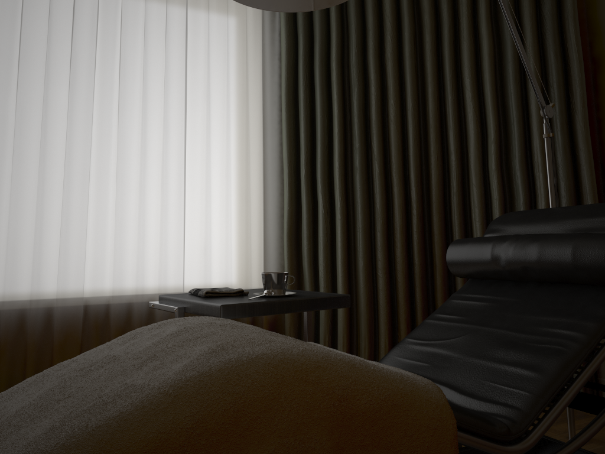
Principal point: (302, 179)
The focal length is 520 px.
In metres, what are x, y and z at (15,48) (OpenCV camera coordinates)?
(-1.32, -0.60, 2.39)

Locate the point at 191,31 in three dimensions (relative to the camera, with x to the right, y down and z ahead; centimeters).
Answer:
(-60, -79, 279)

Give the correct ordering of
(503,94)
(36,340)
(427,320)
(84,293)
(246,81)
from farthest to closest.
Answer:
(246,81)
(503,94)
(84,293)
(36,340)
(427,320)

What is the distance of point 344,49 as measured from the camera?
9.33 ft

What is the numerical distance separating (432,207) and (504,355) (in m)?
1.36

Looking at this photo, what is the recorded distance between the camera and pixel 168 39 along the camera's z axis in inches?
106

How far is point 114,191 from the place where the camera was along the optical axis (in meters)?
2.51

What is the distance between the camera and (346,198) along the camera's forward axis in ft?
8.79

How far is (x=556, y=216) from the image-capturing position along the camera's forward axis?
1597 mm

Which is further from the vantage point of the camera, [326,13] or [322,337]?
[326,13]

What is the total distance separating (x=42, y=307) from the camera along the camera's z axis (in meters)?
2.30

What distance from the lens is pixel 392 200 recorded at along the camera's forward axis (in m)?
2.63

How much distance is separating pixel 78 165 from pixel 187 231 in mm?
609

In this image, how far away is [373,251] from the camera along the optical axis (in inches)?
105

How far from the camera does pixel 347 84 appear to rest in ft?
9.26

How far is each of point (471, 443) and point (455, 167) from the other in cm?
175

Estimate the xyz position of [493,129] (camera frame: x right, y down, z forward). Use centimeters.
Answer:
(92, -24, 251)

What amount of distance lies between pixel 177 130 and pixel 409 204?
125 centimetres

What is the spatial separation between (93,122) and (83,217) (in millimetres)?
462

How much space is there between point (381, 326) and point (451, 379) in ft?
4.09

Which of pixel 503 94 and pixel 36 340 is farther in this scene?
pixel 503 94

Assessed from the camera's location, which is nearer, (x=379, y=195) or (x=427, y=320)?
(x=427, y=320)

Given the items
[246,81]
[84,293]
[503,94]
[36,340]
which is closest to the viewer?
[36,340]
